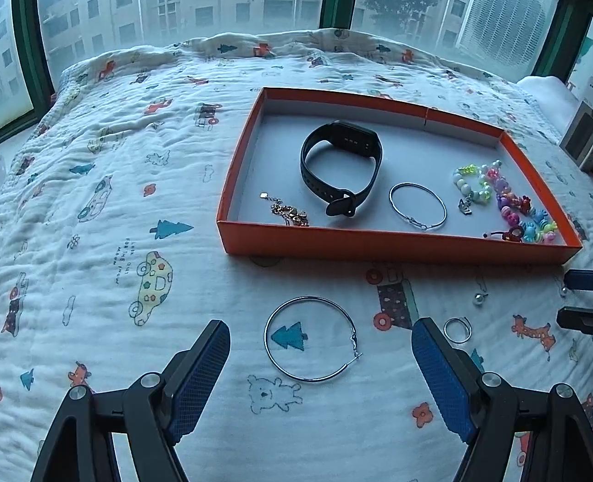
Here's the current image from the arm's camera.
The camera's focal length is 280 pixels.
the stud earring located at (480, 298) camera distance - 157 mm
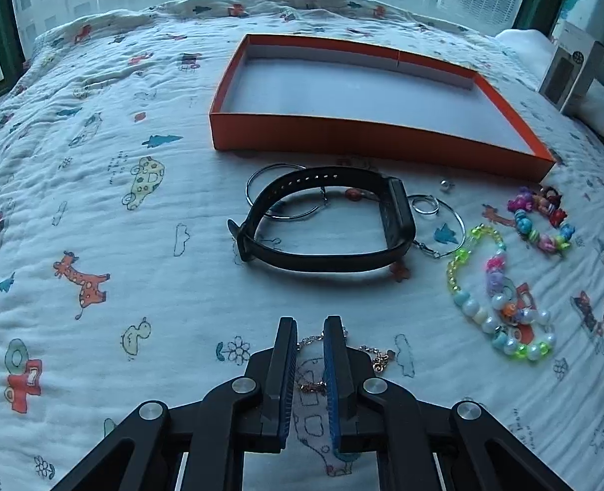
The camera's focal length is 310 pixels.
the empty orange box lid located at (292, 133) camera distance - 197 mm
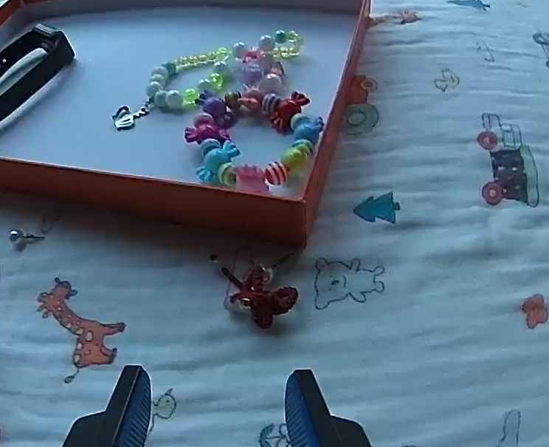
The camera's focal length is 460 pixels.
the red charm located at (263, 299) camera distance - 155 mm
